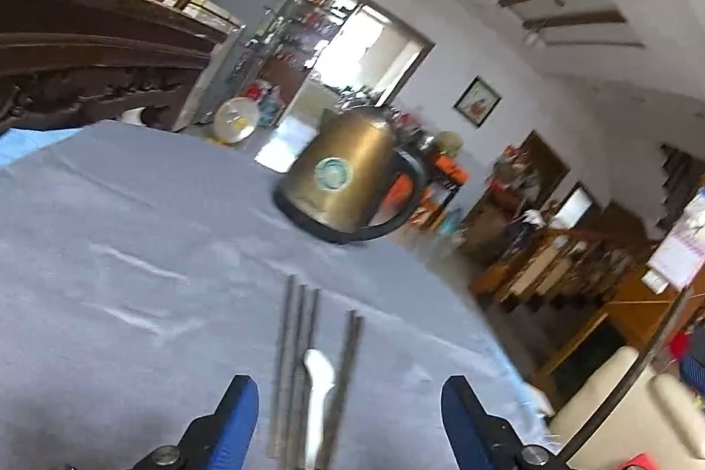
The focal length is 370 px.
- If the photo is rotated 90 degrees clockwise, which ends up farther left: the brass kettle at <335, 186> or the thin metal utensil handle at <291, 279>?
= the thin metal utensil handle
- Would the right arm have the shorter reach to the cloth at <78, 301>, if arms stood at the photo's left and right edges?
= no
- Reading the image line by line, starting at the top like a page of text, which of the thin metal utensil handle at <291, 279> or the brass kettle at <335, 186> comes earlier?
= the brass kettle
